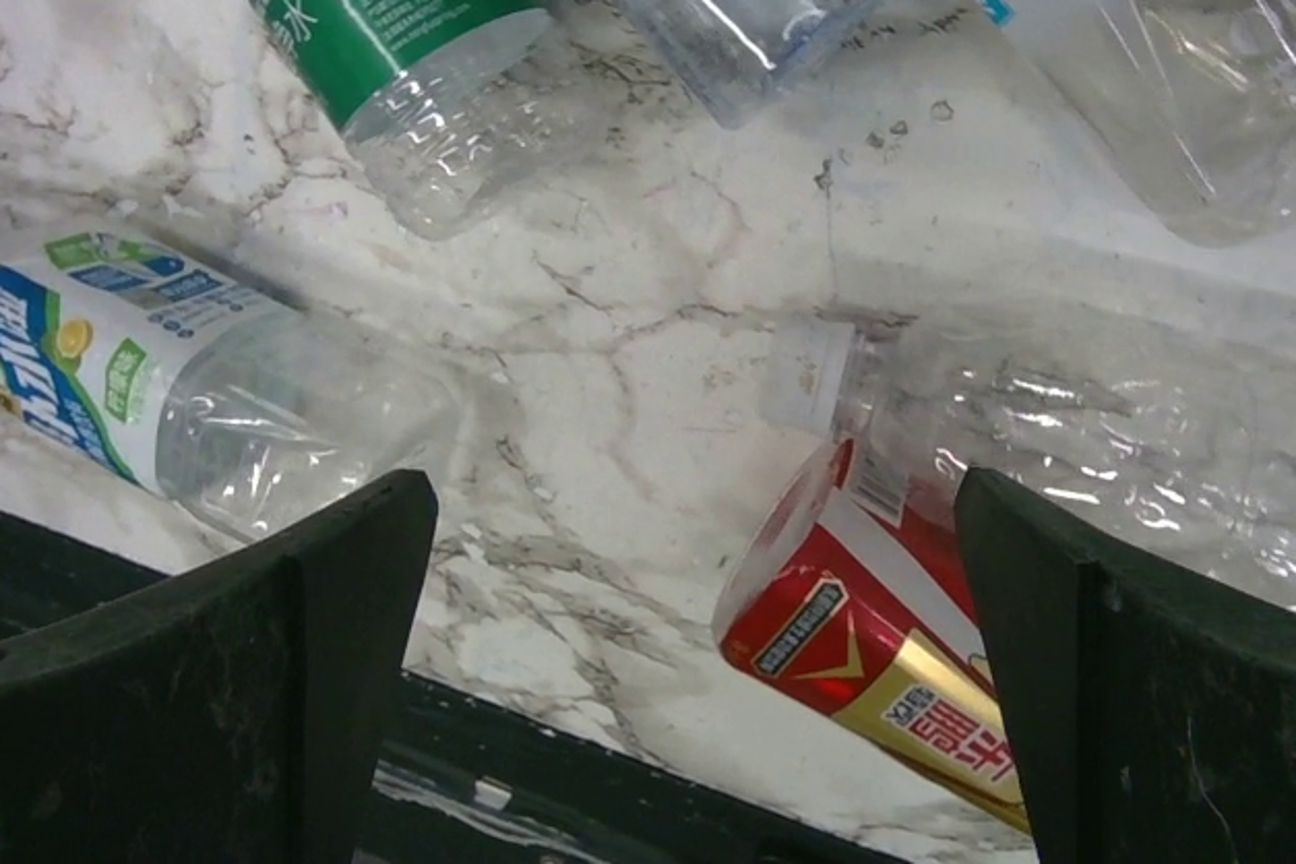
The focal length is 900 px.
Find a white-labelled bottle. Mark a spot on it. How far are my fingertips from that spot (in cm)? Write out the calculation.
Where the fingertips would meet: pixel (688, 485), depth ≈ 14.9 cm
White-labelled bottle: pixel (232, 399), depth ≈ 26.6 cm
Forward = object depth − fingertip depth = 26.6 − 14.9 = 11.7 cm
Right of the fingertips ≈ -14.2 cm
Down from the fingertips ≈ -1.1 cm
Straight-line distance = √(forward² + right² + down²) = √(11.7² + (-14.2)² + (-1.1)²) = 18.4 cm
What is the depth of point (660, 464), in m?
0.306
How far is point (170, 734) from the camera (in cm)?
8.0
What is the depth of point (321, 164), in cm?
29.3
